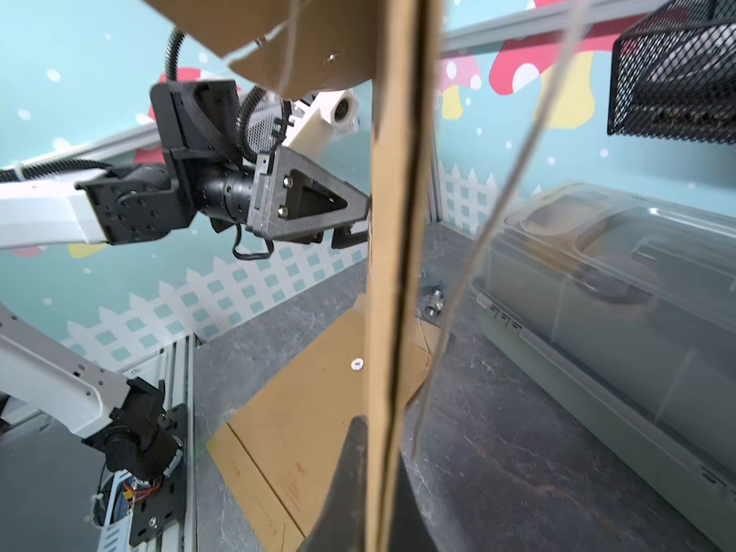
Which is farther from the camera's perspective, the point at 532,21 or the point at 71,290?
the point at 71,290

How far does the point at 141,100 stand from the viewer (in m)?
0.54

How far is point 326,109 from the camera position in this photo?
0.27 metres

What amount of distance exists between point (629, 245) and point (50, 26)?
0.85 metres

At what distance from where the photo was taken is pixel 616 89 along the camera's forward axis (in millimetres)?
279

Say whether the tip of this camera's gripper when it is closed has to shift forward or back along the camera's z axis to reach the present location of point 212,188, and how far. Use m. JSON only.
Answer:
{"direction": "forward", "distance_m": 0.207}

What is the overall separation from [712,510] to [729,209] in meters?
0.32

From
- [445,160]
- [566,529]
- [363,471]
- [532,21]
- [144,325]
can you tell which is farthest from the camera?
[445,160]

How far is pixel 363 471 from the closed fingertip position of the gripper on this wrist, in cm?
2.0

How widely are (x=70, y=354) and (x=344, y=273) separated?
1.756 feet

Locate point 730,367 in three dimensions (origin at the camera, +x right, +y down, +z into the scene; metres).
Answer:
(0.272, 0.064, 0.232)

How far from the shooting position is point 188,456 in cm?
51.1

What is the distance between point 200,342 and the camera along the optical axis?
0.76 metres

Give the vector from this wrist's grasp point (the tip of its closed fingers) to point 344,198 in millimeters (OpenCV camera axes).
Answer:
(-19, -104, 138)

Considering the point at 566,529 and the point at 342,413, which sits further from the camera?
the point at 342,413

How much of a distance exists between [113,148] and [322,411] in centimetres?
55.9

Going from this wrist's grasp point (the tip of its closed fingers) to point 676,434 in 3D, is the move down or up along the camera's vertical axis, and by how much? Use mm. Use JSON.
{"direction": "down", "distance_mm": 85}

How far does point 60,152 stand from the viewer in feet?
1.72

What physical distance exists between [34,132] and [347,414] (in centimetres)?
66.5

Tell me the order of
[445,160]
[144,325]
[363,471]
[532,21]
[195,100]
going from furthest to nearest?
[445,160] → [144,325] → [532,21] → [195,100] → [363,471]

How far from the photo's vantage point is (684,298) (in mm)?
273

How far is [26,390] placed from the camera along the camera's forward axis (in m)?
0.35

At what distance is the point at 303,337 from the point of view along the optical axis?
667 mm

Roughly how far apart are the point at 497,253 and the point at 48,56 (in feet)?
2.42

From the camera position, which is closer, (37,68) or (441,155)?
(37,68)

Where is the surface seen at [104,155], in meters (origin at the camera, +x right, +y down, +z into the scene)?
(-0.463, -0.197, 0.539)

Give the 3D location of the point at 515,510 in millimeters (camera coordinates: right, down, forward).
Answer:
(171, 253, 364)
